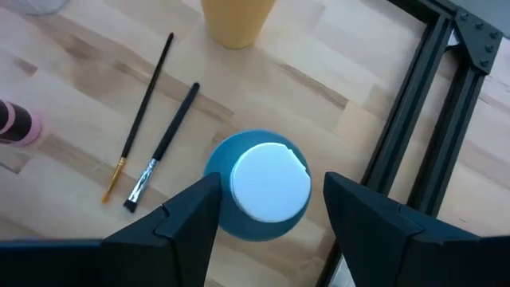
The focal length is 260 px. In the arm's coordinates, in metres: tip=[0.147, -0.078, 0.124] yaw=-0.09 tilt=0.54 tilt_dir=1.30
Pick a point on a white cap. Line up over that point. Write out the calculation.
White cap: pixel (269, 178)
Where the gripper would land: (278, 186)
Offset right in the image ≈ -0.006 m
Offset up in the image ≈ 0.002 m
Image right, in the arm's axes = (cos(yaw), sin(yaw)) = (cos(-0.09), sin(-0.09)) = (0.996, -0.090)
Image up, in the arm's axes = (-sin(yaw), cos(yaw)) = (0.090, 0.996)
Move = offset right × image right + offset up × image up = -0.006 × (0.996, -0.090) + 0.002 × (0.090, 0.996) = (-0.006, 0.003) m
Target = tip + move = (0.147, -0.078) + (-0.006, 0.003) = (0.141, -0.075) m
Length of the move = √((-0.006)² + 0.003²) = 0.007 m
Already lined up (within 0.02 m)? 0.007 < 0.02, so yes
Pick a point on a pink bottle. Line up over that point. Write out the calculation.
Pink bottle: pixel (20, 122)
Where the gripper would land: (278, 186)
Offset right in the image ≈ -0.186 m
Offset up in the image ≈ 0.049 m
Image right, in the arm's axes = (cos(yaw), sin(yaw)) = (cos(-0.09), sin(-0.09)) = (0.996, -0.090)
Image up, in the arm's axes = (-sin(yaw), cos(yaw)) = (0.090, 0.996)
Move = offset right × image right + offset up × image up = -0.186 × (0.996, -0.090) + 0.049 × (0.090, 0.996) = (-0.181, 0.066) m
Target = tip + move = (0.147, -0.078) + (-0.181, 0.066) = (-0.034, -0.012) m
Length of the move = √((-0.181)² + 0.066²) = 0.193 m
Already lined up (within 0.02 m)? 0.193 ≥ 0.02, so no
